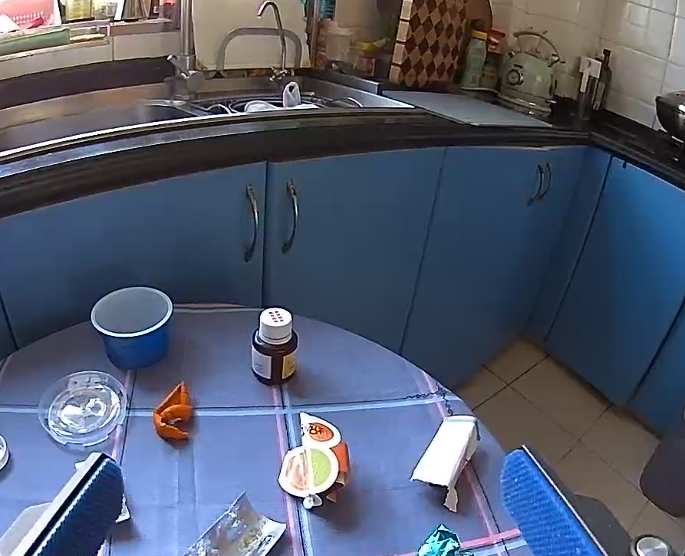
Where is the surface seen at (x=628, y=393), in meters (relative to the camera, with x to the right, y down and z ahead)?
(0.932, 0.348, 1.288)

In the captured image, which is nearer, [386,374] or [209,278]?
[386,374]

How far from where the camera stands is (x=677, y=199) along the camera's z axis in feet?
3.463

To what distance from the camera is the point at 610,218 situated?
1.249 metres

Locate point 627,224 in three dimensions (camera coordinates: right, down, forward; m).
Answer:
(0.843, -0.174, 1.209)

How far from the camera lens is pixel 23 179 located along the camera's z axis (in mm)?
417

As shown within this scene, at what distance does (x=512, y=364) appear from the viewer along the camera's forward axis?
150.3 centimetres

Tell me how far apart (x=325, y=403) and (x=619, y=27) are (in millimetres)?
1908

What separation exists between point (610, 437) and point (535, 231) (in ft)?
2.274

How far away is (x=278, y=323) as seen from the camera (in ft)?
1.414

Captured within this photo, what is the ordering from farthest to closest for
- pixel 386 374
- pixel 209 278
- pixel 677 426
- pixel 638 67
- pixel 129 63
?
pixel 638 67, pixel 677 426, pixel 129 63, pixel 209 278, pixel 386 374

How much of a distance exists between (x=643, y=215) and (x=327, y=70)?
0.963m

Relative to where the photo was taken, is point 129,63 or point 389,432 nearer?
point 389,432

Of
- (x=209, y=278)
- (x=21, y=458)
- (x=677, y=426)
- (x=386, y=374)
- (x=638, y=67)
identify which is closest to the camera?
(x=21, y=458)

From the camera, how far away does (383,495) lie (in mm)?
360

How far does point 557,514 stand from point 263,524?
293mm

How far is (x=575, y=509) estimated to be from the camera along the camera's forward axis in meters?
0.080

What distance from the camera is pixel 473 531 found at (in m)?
0.334

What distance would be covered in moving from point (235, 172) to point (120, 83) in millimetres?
533

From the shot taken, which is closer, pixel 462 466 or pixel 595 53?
pixel 462 466

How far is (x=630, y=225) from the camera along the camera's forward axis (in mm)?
1203

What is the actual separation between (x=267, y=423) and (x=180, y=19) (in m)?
0.819

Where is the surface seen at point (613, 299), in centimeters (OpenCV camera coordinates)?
(84.6, 5.0, 129.6)
